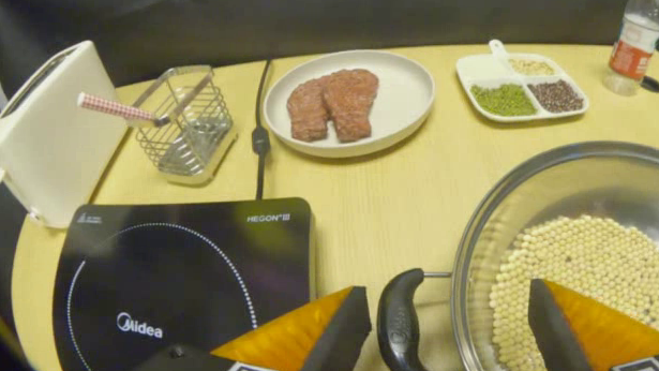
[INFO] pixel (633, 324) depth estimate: 78 mm
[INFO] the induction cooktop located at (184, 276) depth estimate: 248 mm
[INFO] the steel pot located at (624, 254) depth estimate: 208 mm
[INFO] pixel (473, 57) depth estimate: 455 mm
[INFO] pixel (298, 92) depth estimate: 448 mm
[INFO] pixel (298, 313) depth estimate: 135 mm
